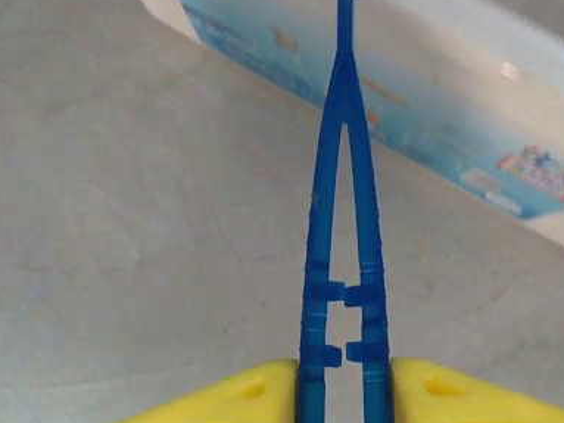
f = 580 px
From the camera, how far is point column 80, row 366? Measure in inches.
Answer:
11.1
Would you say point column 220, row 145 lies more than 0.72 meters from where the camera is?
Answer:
no
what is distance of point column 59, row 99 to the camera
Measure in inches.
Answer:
12.0
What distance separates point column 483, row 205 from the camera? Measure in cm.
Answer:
28.7
